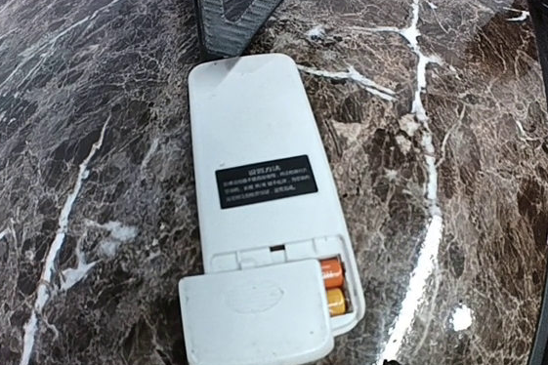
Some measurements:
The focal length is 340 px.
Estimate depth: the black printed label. 12.7 centimetres
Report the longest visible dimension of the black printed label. 3.7 centimetres
